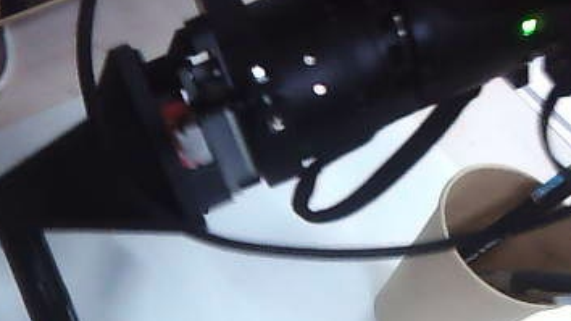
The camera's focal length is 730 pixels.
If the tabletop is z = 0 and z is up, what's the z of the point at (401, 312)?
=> It's 2.7 centimeters up.
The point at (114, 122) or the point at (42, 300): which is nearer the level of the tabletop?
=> The point at (42, 300) is lower.
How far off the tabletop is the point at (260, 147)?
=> Its height is 15.1 centimeters.
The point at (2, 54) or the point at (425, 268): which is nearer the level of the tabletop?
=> It's the point at (2, 54).
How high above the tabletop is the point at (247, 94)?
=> It's 16.5 centimeters up.
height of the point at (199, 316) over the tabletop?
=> It's 0.0 centimeters up.
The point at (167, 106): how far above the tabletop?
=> It's 16.5 centimeters up.
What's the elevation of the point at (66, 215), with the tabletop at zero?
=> Its height is 11.7 centimeters.
